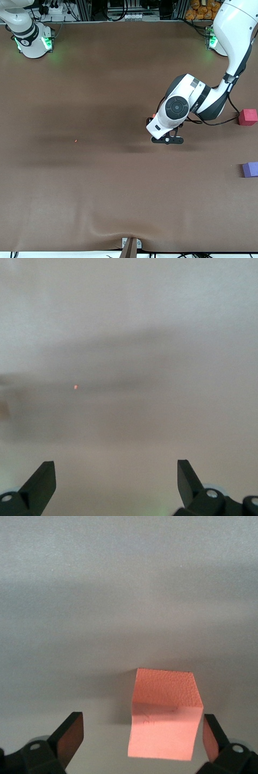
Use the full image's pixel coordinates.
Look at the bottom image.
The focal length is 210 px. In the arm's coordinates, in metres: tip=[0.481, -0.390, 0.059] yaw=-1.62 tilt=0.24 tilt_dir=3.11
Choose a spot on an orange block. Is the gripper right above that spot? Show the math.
Orange block: at (165, 714)
Where the gripper would land: (143, 721)
Error right in the picture ~ 0.018 m
Error up in the picture ~ 0.006 m
Picture right, in the arm's axes = (cos(yaw), sin(yaw)) = (cos(-1.62), sin(-1.62)) = (-0.049, -0.999)
Picture up, in the arm's axes = (-sin(yaw), cos(yaw)) = (0.999, -0.049)
Move = error right * picture right + error up * picture up = 0.018 * (-0.049, -0.999) + 0.006 * (0.999, -0.049) = (0.005, -0.018) m
Target = tip + move = (0.481, -0.390) + (0.005, -0.018) = (0.486, -0.408) m
Distance to move = sqrt(0.005**2 + (-0.018)**2) = 0.019 m
Lined up (within 0.02 m)? 0.019 < 0.02, so yes
